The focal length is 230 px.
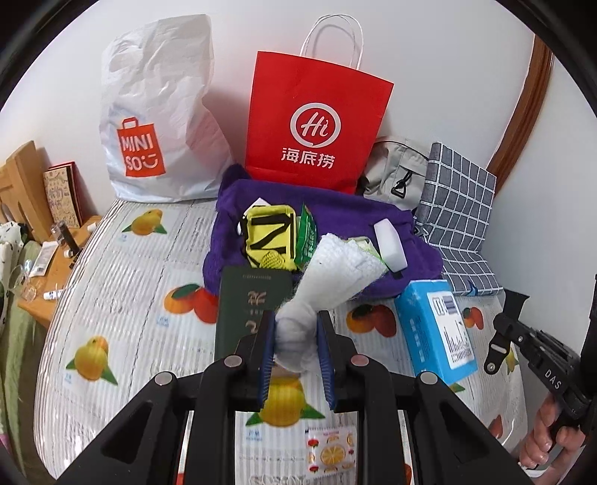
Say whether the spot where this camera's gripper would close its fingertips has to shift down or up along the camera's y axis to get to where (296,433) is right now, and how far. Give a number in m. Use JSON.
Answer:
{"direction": "down", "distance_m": 0.155}

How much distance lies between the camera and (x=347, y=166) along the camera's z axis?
400mm

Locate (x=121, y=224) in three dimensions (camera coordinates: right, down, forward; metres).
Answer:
(-0.308, -0.061, 0.317)

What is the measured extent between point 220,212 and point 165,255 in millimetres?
107

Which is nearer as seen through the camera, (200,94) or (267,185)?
(200,94)

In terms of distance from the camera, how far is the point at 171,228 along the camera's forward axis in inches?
13.21

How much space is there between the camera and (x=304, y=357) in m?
0.111

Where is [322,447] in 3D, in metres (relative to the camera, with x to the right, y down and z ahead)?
(0.030, 0.207, 0.188)

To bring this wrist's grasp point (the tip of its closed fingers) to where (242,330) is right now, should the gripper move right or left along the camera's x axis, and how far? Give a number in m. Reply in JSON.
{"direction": "left", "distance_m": 0.049}

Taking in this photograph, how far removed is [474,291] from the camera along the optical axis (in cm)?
36.3

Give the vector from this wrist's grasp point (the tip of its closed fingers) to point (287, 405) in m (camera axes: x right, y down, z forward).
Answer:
(-0.009, 0.127, 0.087)

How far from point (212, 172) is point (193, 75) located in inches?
7.06

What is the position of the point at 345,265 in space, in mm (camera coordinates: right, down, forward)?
(30, 4, 135)

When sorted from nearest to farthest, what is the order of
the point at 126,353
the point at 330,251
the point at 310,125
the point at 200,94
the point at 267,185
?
the point at 330,251 → the point at 126,353 → the point at 200,94 → the point at 310,125 → the point at 267,185

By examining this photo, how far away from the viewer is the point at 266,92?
0.957ft

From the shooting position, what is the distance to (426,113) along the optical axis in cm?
40.7

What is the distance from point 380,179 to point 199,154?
35.6cm

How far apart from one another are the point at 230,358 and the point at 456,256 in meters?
0.537

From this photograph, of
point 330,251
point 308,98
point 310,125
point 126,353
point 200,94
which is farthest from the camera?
point 310,125

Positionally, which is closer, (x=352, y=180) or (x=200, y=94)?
(x=200, y=94)

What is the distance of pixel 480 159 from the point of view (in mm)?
486

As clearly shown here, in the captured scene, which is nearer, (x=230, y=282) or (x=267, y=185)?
(x=230, y=282)

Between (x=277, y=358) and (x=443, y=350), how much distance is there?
0.240 m

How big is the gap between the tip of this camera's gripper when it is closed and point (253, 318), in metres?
0.094

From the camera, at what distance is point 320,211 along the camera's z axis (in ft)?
1.414

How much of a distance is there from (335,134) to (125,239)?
1.304ft

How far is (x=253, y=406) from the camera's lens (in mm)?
63
